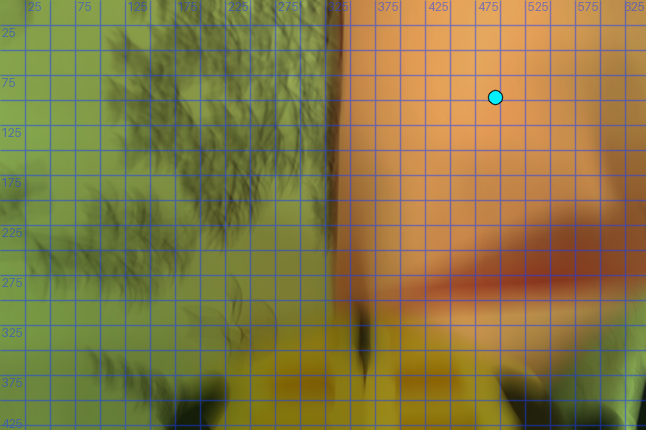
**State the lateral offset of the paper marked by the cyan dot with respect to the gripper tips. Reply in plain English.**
Looks like 2.9 centimetres right.

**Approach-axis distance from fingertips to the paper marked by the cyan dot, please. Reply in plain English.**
About 2.2 centimetres, forward only.

